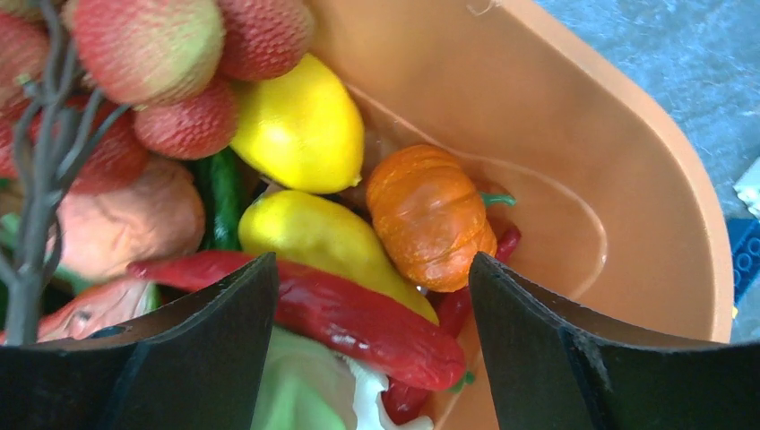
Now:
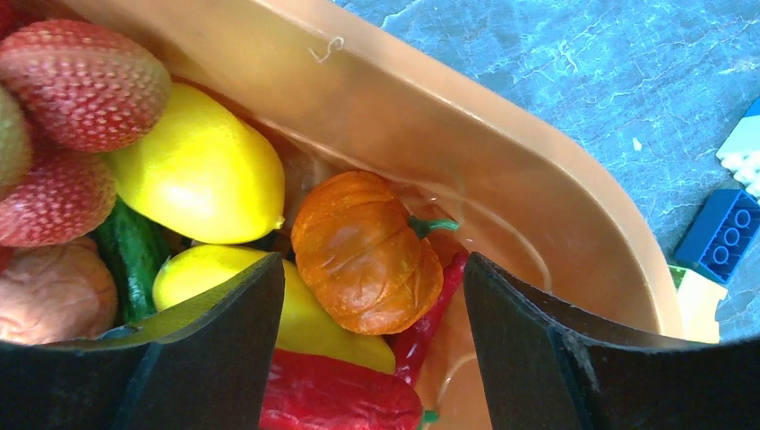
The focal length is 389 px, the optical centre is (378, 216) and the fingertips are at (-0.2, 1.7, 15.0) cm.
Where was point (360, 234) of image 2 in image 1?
[440, 190]
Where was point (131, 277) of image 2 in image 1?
[218, 212]
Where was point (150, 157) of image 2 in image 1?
[268, 101]
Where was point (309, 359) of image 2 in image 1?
[378, 296]
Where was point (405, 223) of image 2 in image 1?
[474, 190]
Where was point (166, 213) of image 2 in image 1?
[268, 153]
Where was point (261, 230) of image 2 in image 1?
[340, 185]
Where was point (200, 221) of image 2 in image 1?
[293, 166]
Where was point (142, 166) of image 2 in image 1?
[260, 107]
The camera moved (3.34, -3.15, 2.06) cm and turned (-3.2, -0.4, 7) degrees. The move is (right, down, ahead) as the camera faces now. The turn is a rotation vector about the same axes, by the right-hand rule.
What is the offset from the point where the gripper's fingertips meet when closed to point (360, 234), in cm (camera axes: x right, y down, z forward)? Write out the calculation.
Match in image 1: (440, 190)
Lens distortion: small
Without the rotation = (440, 190) rotated by (3.2, 0.4, -7) degrees = (438, 160)
Disparity in x = 438 - 360 = 78 px
Pixels from centre = 438 - 378 = 60 px
Depth = (focal length × move right - pixels from centre × move ahead) / disparity = (389 × 3.34 - 60 × 2.06) / 78 = (1299.26 - 123.6) / 78 = 1175.66 / 78 = 15.1 cm
Right of the camera = (x - centre x) × depth / focal length = (360 - 378) × 15.1 / 389 = -0.7 cm
Down from the camera = (y - centre y) × depth / focal length = (234 - 216) × 15.1 / 389 = 0.7 cm
From the fingertips = (right, down, depth) - fingertips = (-0.7, 0.7, 15.1) - (-0.2, 1.7, 15.0) = (-0.5, -1.0, 0.1) cm
If I closed now, would that point be between the fingertips? maybe
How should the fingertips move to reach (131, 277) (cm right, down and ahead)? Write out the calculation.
Match in image 1: (218, 212)
Lens distortion: small
Without the rotation = (218, 212) rotated by (3.2, 0.4, -7) degrees = (220, 210)
Disparity in x = 220 - 131 = 89 px
Pixels from centre = 220 - 378 = -158 px
Depth = (focal length × move right - pixels from centre × move ahead) / disparity = (389 × 3.34 - (-158) × 2.06) / 89 = (1299.26 - (-325.48)) / 89 = 1624.74 / 89 = 18.3 cm
Right of the camera ≈ -11.8 cm
Down from the camera ≈ 2.9 cm
From the fingertips = (right, down, depth) - fingertips = (-11.8, 2.9, 18.3) - (-0.2, 1.7, 15.0) = (-11.6, 1.2, 3.3) cm
If I closed now, would that point be between the fingertips? no
